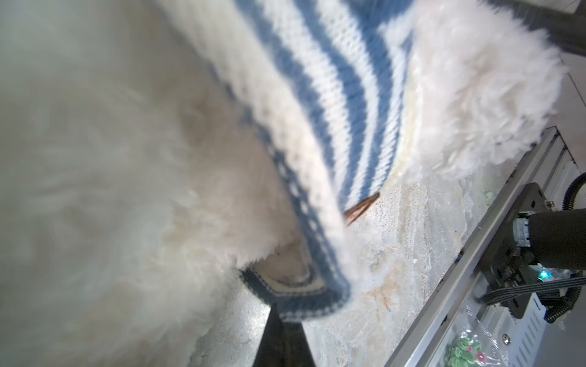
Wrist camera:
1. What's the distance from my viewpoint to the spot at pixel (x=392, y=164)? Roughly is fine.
8cm
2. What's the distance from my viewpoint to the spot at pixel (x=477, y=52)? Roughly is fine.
9cm
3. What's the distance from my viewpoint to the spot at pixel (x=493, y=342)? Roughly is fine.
20cm
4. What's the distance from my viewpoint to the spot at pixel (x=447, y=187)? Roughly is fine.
24cm
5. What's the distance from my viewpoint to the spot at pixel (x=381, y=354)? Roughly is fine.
17cm
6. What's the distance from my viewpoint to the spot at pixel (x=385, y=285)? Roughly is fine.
18cm
